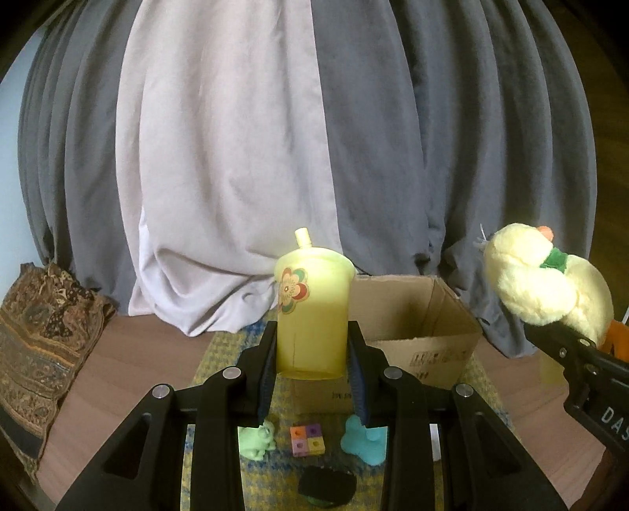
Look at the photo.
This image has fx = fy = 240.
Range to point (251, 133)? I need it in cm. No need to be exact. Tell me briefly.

The photo places point (251, 133) at a depth of 35 centimeters.

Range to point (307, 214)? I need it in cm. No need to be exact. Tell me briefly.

The photo places point (307, 214) at a depth of 44 centimeters.

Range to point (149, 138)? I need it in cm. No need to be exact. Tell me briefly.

The photo places point (149, 138) at a depth of 28 centimeters.

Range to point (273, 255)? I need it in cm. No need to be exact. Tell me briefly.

The photo places point (273, 255) at a depth of 49 centimeters.

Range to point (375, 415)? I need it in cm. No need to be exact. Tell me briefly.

The photo places point (375, 415) at a depth of 6 centimeters.

